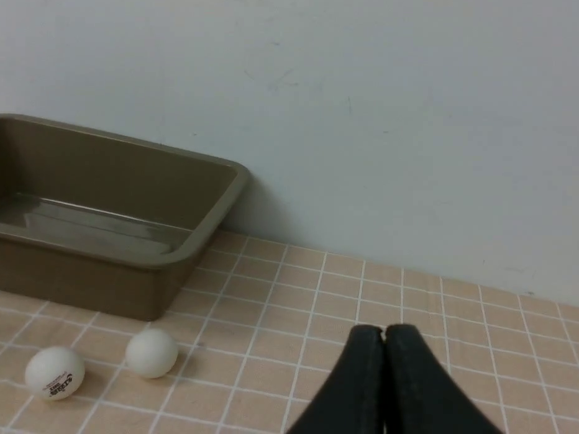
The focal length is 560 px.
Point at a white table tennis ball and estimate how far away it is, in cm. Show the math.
Pixel: (56, 366)
Opposite edges: (54, 346), (54, 400)
Apparent span = 400 - 346 = 54 px
Real span ≈ 3.9 cm
Depth = focal length · real span / apparent span = 560 · 3.9 / 54 = 40.4 cm
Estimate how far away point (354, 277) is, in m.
0.656
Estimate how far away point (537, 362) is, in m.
0.586
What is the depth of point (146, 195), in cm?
65.8
